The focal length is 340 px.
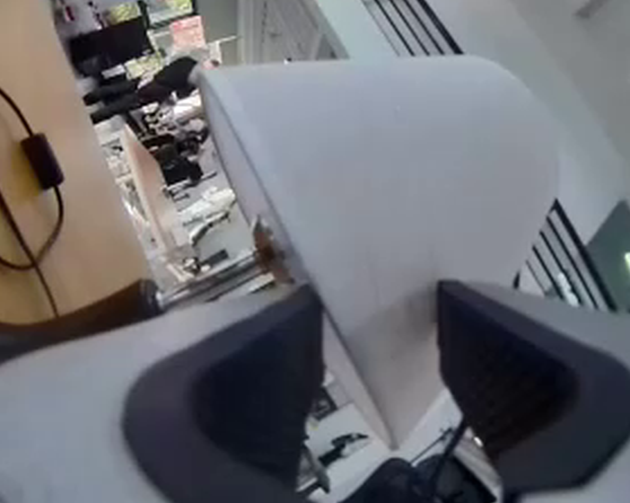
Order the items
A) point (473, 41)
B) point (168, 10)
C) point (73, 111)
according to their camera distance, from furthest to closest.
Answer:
1. point (168, 10)
2. point (473, 41)
3. point (73, 111)

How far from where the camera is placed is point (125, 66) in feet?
13.922

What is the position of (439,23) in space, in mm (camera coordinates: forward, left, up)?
(2745, -1255, 2263)

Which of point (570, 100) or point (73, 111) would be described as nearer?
point (73, 111)

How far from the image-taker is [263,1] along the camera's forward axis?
373.8cm

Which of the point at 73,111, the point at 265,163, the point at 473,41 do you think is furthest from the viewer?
the point at 473,41

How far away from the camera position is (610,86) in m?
2.954

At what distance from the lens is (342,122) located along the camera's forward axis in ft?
0.324

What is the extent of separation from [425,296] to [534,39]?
4.425m

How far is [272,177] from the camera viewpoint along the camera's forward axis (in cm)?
9.5

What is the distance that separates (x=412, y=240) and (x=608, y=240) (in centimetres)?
455.8

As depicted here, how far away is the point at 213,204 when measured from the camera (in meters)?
4.813

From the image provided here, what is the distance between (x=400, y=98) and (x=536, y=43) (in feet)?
14.369

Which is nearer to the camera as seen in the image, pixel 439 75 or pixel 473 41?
pixel 439 75

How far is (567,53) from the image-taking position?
114.87 inches

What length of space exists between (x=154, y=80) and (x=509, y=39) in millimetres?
3937

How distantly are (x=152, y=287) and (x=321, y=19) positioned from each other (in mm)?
3073

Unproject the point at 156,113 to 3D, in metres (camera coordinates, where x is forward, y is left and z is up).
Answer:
(5.442, 2.846, 2.212)

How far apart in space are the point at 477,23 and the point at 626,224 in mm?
2998

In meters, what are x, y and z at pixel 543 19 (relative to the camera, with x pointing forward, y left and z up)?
(2.915, -2.847, 2.698)

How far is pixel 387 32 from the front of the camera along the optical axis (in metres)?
2.723

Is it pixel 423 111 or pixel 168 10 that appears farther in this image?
pixel 168 10

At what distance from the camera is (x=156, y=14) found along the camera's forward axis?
12.143 ft
